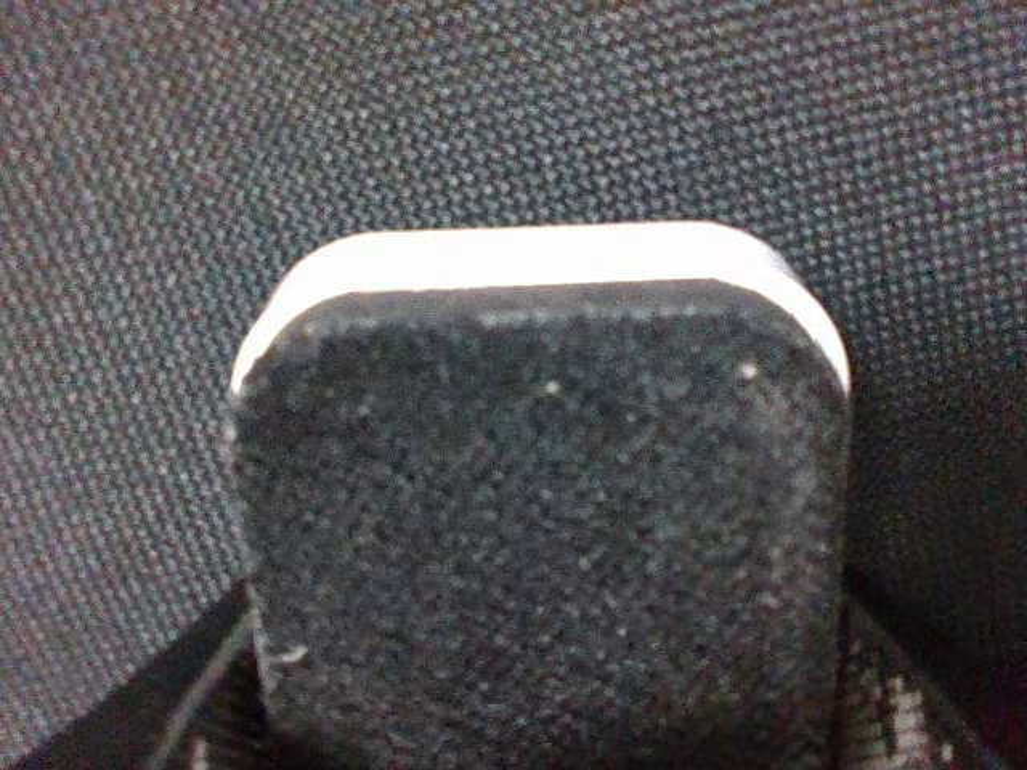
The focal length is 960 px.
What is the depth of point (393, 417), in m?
0.084
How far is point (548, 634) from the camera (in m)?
0.092
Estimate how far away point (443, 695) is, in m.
0.094
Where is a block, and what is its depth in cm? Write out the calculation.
Pixel: (546, 483)
Endpoints: (239, 495), (843, 495)
Span in the image = 843 - 239 = 604 px
Physical span ≈ 5.5 cm
Distance = focal length · physical span / span in the image = 960 · 5.5 / 604 = 8.7 cm
